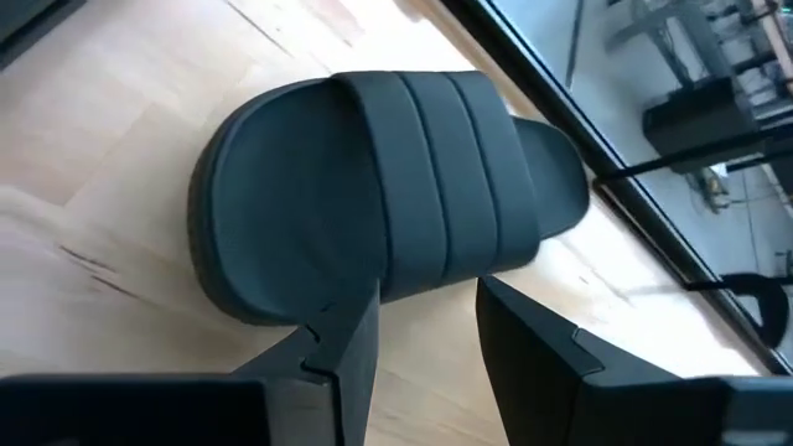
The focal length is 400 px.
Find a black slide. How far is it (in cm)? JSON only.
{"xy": [376, 179], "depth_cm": 13.8}
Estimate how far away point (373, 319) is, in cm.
8.7
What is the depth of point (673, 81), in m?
3.60
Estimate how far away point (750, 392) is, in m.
0.04
